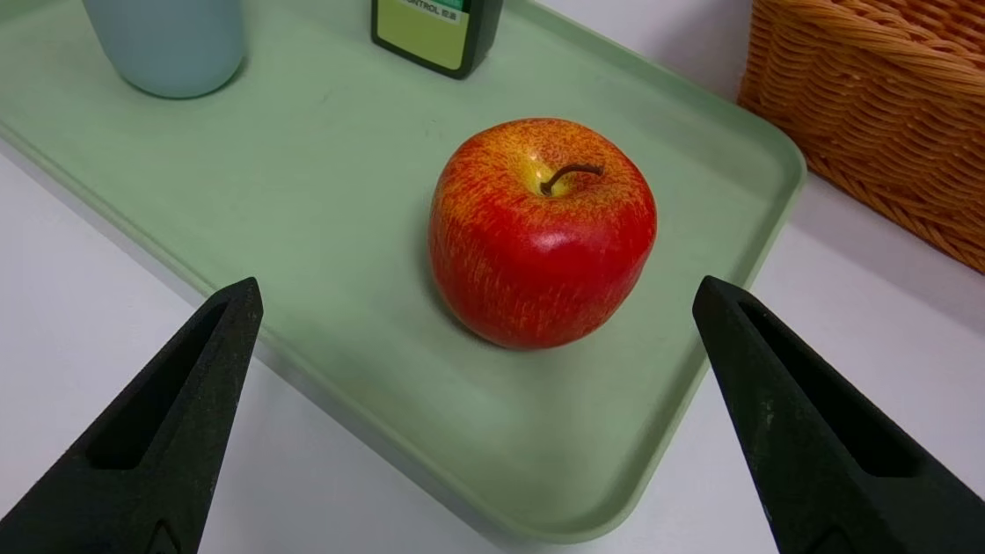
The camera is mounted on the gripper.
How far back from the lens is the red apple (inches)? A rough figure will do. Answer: 7 inches or so.
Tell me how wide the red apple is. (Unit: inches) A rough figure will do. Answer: Looks like 3 inches.
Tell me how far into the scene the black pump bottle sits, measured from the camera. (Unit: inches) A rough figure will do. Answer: Roughly 12 inches from the viewpoint.
